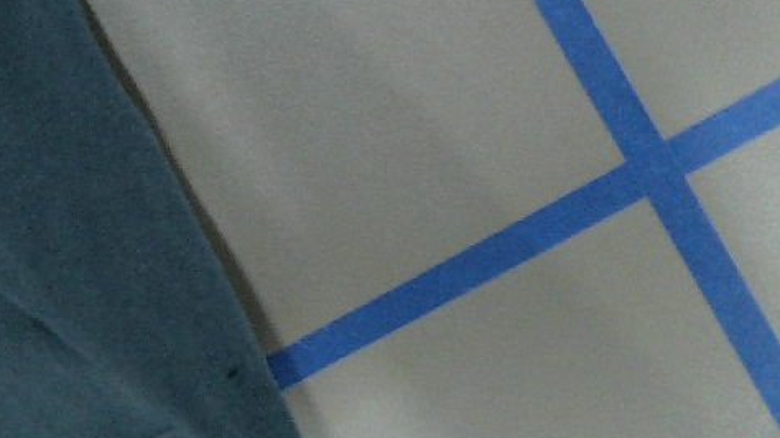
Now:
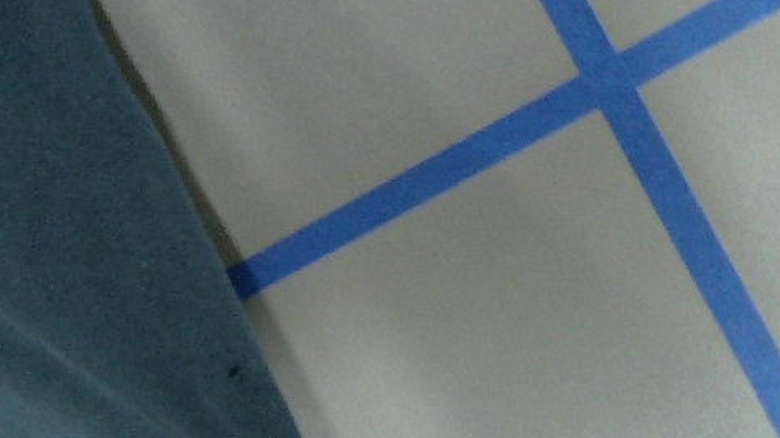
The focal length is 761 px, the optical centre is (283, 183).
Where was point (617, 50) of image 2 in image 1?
[665, 137]
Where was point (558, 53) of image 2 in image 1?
[603, 140]
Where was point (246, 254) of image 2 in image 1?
[284, 343]
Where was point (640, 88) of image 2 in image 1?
[690, 176]
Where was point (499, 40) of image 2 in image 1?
[541, 127]
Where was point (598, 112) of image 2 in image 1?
[645, 201]
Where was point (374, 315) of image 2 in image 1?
[414, 408]
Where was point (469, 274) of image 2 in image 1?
[513, 367]
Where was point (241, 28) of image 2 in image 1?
[275, 114]
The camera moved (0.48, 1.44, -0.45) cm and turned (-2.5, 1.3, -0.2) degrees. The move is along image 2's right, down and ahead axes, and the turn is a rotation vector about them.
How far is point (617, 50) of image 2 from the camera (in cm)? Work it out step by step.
Match in image 1: (665, 137)
Lens distortion: small
Without the rotation = (665, 137) rotated by (2.5, -1.3, 0.2) degrees = (645, 106)
Shift in y = 106 - 50 = 56 px
Pixels from centre = 106 - 183 = -77 px
Depth = (focal length * move down - pixels from centre * move ahead) / shift = (761 * 1.44 - (-77) * (-0.45)) / 56 = (1095.84 - 34.65) / 56 = 1061.19 / 56 = 18.9 cm
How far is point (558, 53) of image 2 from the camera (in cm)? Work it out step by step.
Match in image 1: (603, 140)
Lens distortion: small
Without the rotation = (603, 140) rotated by (2.5, -1.3, 0.2) degrees = (584, 108)
Shift in y = 108 - 53 = 55 px
Pixels from centre = 108 - 183 = -75 px
Depth = (focal length * move down - pixels from centre * move ahead) / shift = (761 * 1.44 - (-75) * (-0.45)) / 55 = (1095.84 - 33.75) / 55 = 1062.09 / 55 = 19.3 cm
